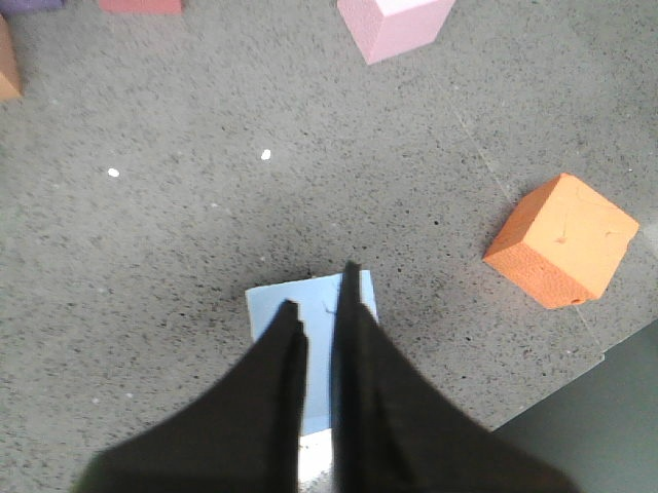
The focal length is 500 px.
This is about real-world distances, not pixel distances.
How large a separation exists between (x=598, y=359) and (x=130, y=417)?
32.2cm

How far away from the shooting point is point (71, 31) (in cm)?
38.0

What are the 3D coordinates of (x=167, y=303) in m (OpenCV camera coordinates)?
(-0.108, 0.053, 0.335)

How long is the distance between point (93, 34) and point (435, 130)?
10.65 inches

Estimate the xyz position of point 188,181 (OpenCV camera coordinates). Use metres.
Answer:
(-0.101, -0.030, 0.361)

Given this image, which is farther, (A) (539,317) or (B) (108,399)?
(A) (539,317)

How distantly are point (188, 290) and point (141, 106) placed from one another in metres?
0.142

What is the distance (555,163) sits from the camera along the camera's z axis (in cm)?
40.5

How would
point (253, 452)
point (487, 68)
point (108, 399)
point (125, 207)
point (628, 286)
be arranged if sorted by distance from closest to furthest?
point (253, 452)
point (108, 399)
point (125, 207)
point (628, 286)
point (487, 68)

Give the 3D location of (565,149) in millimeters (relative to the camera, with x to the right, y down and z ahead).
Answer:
(191, -60, 410)

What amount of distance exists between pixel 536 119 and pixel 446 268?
15.1cm

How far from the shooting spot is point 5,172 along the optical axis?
34.5 cm

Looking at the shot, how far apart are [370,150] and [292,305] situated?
28.2 cm

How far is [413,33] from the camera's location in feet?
1.281

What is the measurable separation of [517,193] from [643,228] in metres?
0.104

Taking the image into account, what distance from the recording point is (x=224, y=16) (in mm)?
402

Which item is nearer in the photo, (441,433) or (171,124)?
(441,433)

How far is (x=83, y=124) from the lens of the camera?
362 millimetres

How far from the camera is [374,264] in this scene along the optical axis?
0.362 m

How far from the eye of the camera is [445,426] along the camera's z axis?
0.230ft

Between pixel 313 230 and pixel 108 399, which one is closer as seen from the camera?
pixel 108 399

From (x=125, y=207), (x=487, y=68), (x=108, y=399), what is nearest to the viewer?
(x=108, y=399)

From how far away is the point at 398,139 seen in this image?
0.392m
